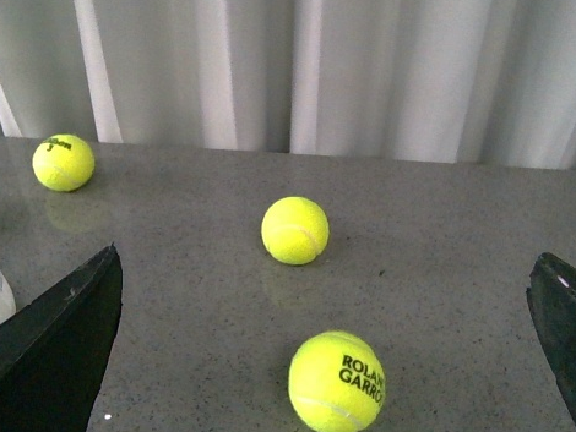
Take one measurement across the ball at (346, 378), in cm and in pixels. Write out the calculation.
True span ≈ 6.6 cm
Edge pixels: (292, 405), (379, 362)
Apparent span = sqrt((379 - 292)^2 + (405 - 362)^2) = 97 px
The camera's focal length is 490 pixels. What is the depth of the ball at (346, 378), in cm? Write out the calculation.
Distance from the camera = focal length * true span / apparent span = 490 * 6.6 / 97 = 33.3 cm
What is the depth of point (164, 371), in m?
0.389
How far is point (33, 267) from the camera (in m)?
0.491
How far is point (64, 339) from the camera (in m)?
0.077
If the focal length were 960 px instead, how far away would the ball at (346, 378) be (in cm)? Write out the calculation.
Distance from the camera = focal length * true span / apparent span = 960 * 6.6 / 97 = 65.3 cm
